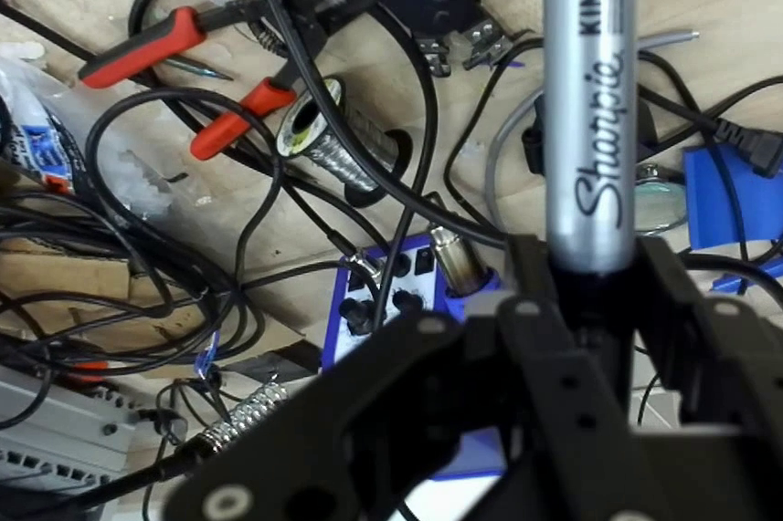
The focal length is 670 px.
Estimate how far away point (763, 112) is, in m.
0.380
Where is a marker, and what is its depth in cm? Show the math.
Pixel: (592, 92)
Edges: (544, 80), (636, 80)
Size in pixels = 636 − 544 = 92 px
Physical size ≈ 1.9 cm
Depth = focal length × physical size / size in pixels = 670 × 1.9 / 92 = 13.8 cm
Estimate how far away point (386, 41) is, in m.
0.352
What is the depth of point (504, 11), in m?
0.332
